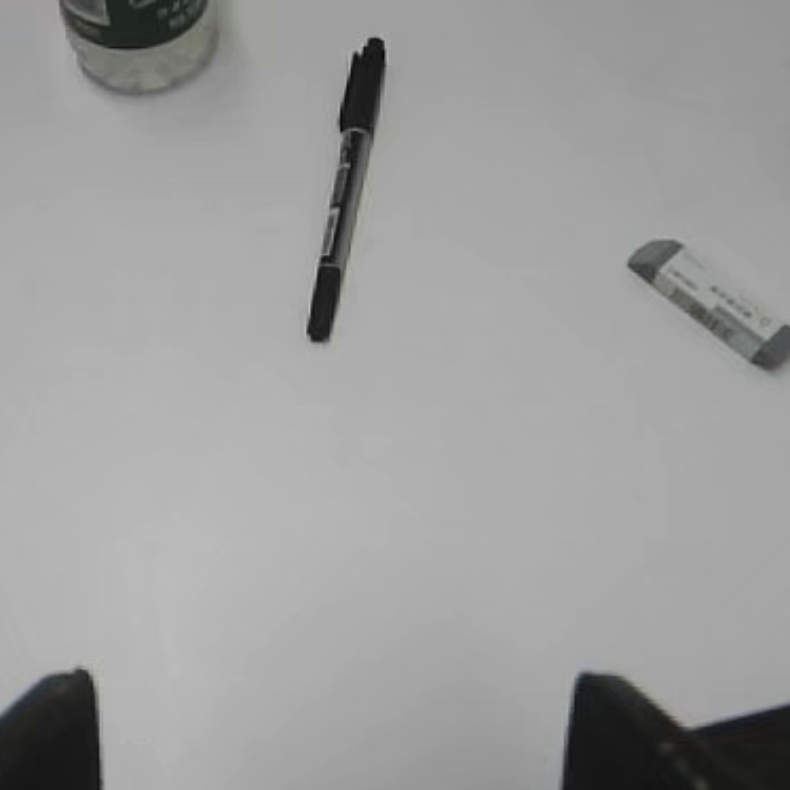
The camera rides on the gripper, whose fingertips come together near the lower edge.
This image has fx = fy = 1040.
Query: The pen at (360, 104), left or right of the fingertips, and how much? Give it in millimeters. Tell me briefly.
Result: Approximately 16 mm right.
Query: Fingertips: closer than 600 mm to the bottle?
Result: yes
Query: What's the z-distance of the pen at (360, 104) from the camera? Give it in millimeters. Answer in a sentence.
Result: I'd estimate 408 mm.
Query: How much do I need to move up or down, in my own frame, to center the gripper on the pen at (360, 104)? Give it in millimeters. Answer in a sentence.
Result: Go 63 mm up.
